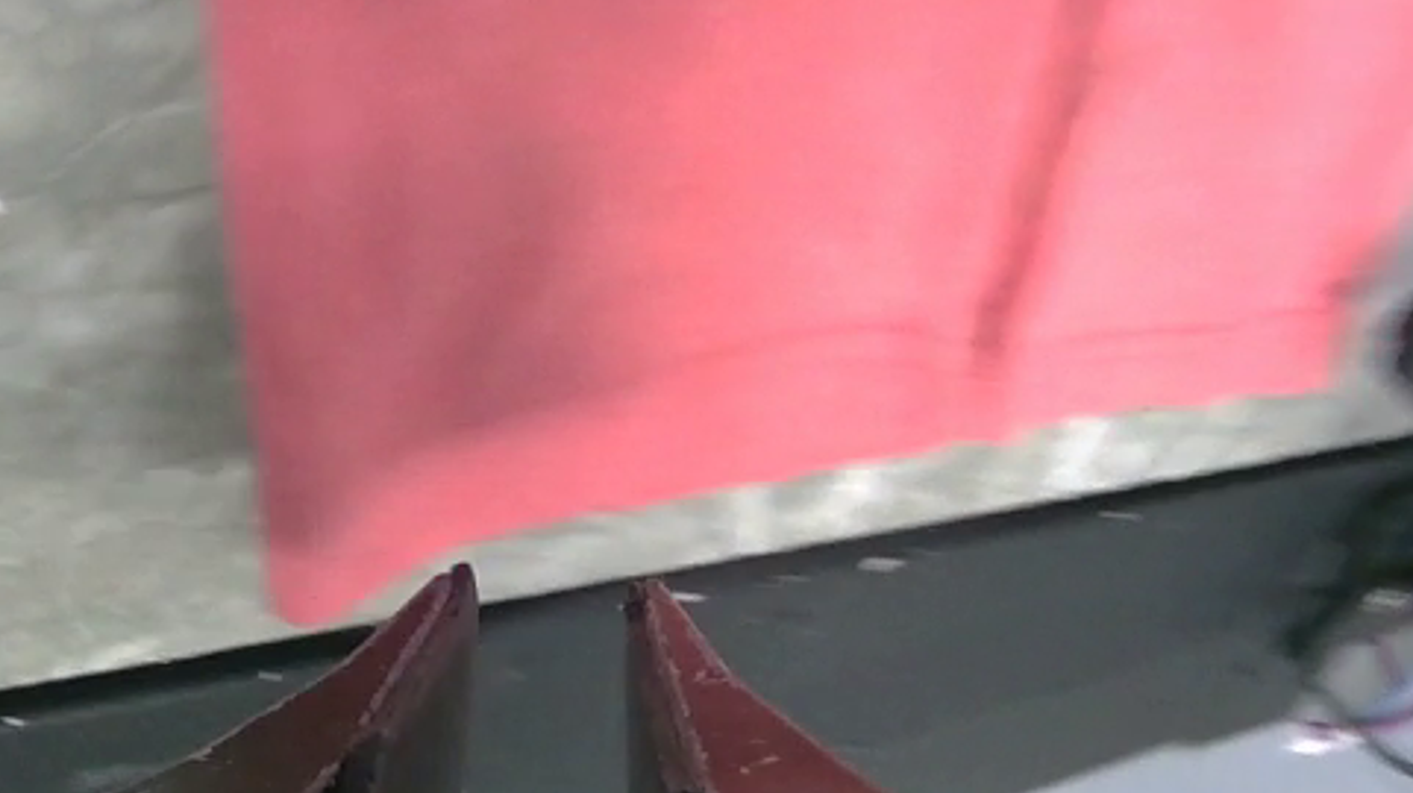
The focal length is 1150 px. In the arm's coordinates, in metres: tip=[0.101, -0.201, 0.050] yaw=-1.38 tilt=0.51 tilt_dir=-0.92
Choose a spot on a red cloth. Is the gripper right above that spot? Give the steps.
Red cloth: at (712, 118)
Spot straight below the gripper: (423, 407)
Error right in the picture ≈ 0.049 m
Error up in the picture ≈ 0.039 m
Picture right, in the arm's axes = (cos(yaw), sin(yaw)) = (cos(-1.38), sin(-1.38)) = (0.190, -0.982)
Picture up, in the arm's axes = (-sin(yaw), cos(yaw)) = (0.982, 0.190)
Move = error right × picture right + error up × picture up = 0.049 × (0.190, -0.982) + 0.039 × (0.982, 0.190) = (0.048, -0.041) m
Target = tip + move = (0.101, -0.201) + (0.048, -0.041) = (0.149, -0.242) m
Length of the move = √(0.048² + (-0.041)²) = 0.063 m
Lined up (within 0.02 m)? 0.063 ≥ 0.02, so no
